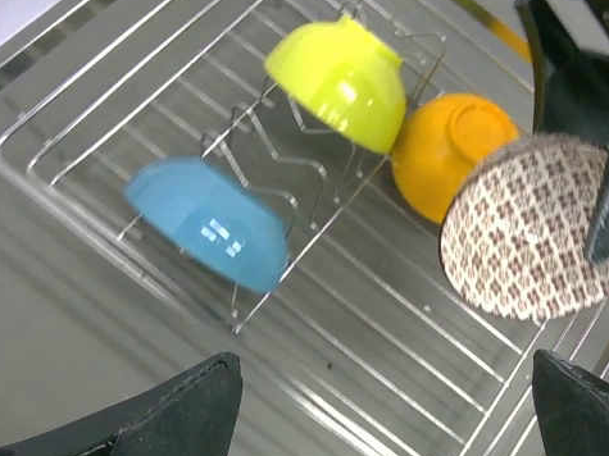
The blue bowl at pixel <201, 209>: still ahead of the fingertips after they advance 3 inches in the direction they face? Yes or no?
yes
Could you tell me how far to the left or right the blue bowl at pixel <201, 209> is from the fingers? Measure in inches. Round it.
left 4 inches
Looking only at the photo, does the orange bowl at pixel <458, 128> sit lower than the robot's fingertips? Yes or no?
no
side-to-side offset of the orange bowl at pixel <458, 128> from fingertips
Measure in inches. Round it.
right 2 inches
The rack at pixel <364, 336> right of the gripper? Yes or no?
no
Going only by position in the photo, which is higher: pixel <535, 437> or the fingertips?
the fingertips
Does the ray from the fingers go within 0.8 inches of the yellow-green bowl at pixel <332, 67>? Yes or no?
no
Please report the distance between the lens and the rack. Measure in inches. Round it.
~16 inches
